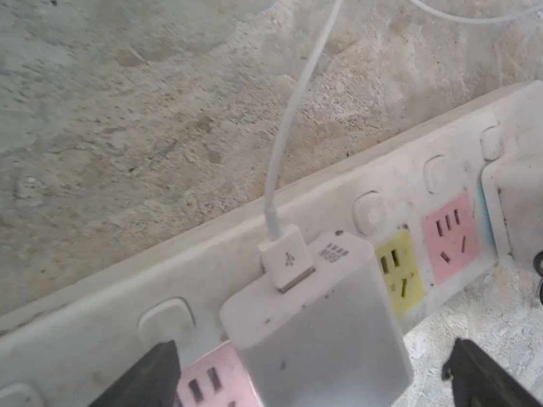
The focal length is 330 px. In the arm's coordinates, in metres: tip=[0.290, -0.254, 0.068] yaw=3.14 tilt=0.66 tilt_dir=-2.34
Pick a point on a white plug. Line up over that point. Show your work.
White plug: at (319, 341)
Where the gripper would land: (317, 351)
Error right in the image ≈ -0.001 m
Error up in the image ≈ 0.004 m
Image right, in the arm's axes = (cos(yaw), sin(yaw)) = (cos(3.14), sin(3.14)) = (-1.000, 0.002)
Image up, in the arm's axes = (-sin(yaw), cos(yaw)) = (-0.002, -1.000)
Move = error right × image right + error up × image up = -0.001 × (-1.000, 0.002) + 0.004 × (-0.002, -1.000) = (0.001, -0.004) m
New position = tip + move = (0.290, -0.254) + (0.001, -0.004) = (0.291, -0.258) m
Length of the move = √(0.001² + (-0.004)²) = 0.004 m
Lined up already (within 0.02 m)? 0.004 < 0.02, so yes
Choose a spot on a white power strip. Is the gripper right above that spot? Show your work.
White power strip: at (394, 163)
Where the gripper would land: (317, 351)
Error right in the image ≈ 0.050 m
Error up in the image ≈ 0.051 m
Image right, in the arm's axes = (cos(yaw), sin(yaw)) = (cos(3.14), sin(3.14)) = (-1.000, 0.002)
Image up, in the arm's axes = (-sin(yaw), cos(yaw)) = (-0.002, -1.000)
Move = error right × image right + error up × image up = 0.050 × (-1.000, 0.002) + 0.051 × (-0.002, -1.000) = (-0.050, -0.051) m
New position = tip + move = (0.290, -0.254) + (-0.050, -0.051) = (0.240, -0.305) m
Length of the move = √((-0.050)² + (-0.051)²) = 0.071 m
Lined up (within 0.02 m)? 0.071 ≥ 0.02, so no
